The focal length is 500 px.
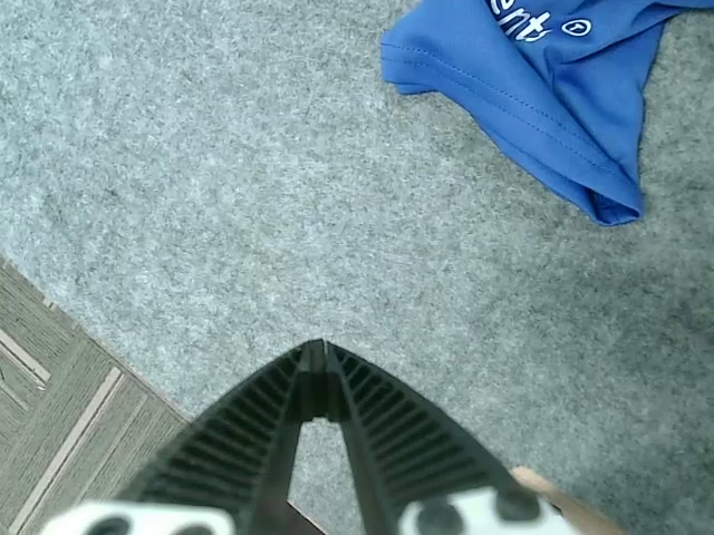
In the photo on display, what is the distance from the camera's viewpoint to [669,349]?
230 mm

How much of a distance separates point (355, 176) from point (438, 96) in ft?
0.192

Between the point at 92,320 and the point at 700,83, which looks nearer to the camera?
the point at 700,83

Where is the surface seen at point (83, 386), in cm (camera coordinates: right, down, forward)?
(-58.0, 25.1, 108.1)

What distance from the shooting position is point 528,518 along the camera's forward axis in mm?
71

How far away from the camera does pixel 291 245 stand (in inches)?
10.81

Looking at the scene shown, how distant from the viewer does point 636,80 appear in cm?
22.9

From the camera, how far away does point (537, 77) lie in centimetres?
21.9

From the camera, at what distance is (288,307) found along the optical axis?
27.5 cm

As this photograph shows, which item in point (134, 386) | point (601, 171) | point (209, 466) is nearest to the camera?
point (209, 466)

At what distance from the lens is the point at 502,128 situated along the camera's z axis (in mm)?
229

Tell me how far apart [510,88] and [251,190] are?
0.143 meters

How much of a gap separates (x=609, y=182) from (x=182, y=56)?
238 mm

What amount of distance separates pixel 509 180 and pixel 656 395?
0.394ft

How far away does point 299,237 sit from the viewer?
0.897 ft

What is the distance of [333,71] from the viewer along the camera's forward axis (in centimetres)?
27.1

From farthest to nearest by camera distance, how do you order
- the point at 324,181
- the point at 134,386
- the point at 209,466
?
the point at 134,386 → the point at 324,181 → the point at 209,466

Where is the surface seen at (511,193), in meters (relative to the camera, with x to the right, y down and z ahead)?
(0.077, -0.037, 0.247)

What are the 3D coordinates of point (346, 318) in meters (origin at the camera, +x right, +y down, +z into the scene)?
(-0.004, 0.026, 0.266)

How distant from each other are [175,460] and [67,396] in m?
1.185

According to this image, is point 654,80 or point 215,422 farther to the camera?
point 654,80

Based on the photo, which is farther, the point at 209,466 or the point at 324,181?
the point at 324,181

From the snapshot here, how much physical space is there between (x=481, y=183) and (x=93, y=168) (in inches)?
8.97
